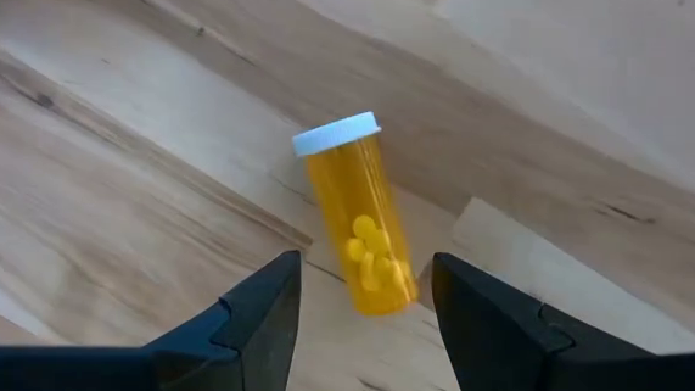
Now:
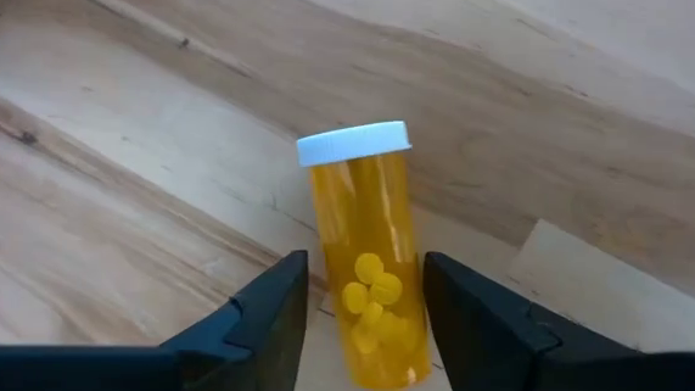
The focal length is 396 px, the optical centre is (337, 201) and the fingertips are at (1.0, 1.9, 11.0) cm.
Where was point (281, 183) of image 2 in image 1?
[278, 158]
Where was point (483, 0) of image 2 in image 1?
[446, 26]
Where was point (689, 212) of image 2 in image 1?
[575, 197]
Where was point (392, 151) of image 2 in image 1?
[367, 135]
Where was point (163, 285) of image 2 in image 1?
[169, 238]
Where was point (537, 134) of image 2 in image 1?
[476, 133]
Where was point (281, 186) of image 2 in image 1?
[277, 160]
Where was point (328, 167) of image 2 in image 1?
[323, 153]
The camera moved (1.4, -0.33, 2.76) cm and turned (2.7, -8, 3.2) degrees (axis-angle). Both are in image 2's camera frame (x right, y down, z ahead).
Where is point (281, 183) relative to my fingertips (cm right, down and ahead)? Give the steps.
Match in image 1: (278, 158)
Lens distortion: small
Without the rotation = (278, 158) rotated by (-2.7, 8, -3.2) degrees = (332, 179)
Parallax in x = 332 - 281 = 51 px
Pixels from centre = 332 - 337 = -5 px
Depth = (focal length * move right - pixels from centre * move ahead) / parallax = (396 * 1.4 - (-5) * 2.76) / 51 = (554.4 - (-13.8)) / 51 = 568.2 / 51 = 11.1 cm
Right of the camera = (x - centre x) * depth / focal length = (281 - 337) * 11.1 / 396 = -1.6 cm
Down from the camera = (y - centre y) * depth / focal length = (183 - 201) * 11.1 / 396 = -0.5 cm
Offset = (right, down, depth) - fingertips = (-1.6, -0.5, 11.1) - (1.0, 1.9, 11.0) = (-2.6, -2.4, 0.1) cm
Would closing now pinch that exact spot? no
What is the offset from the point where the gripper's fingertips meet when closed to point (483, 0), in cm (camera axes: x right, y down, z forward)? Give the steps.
Match in image 1: (446, 26)
Lens distortion: small
Without the rotation = (446, 26) rotated by (-2.7, 8, -3.2) degrees = (495, 33)
Parallax in y = 33 - 0 = 33 px
Pixels from centre = 33 - 201 = -168 px
Depth = (focal length * move down - pixels from centre * move ahead) / parallax = (396 * (-0.33) - (-168) * 2.76) / 33 = (-130.68 - (-463.68)) / 33 = 333 / 33 = 10.1 cm
Right of the camera = (x - centre x) * depth / focal length = (483 - 337) * 10.1 / 396 = 3.7 cm
Down from the camera = (y - centre y) * depth / focal length = (0 - 201) * 10.1 / 396 = -5.1 cm
Offset = (right, down, depth) - fingertips = (3.7, -5.1, 10.1) - (1.0, 1.9, 11.0) = (2.7, -7.0, -0.9) cm
Would closing now pinch that exact spot? no
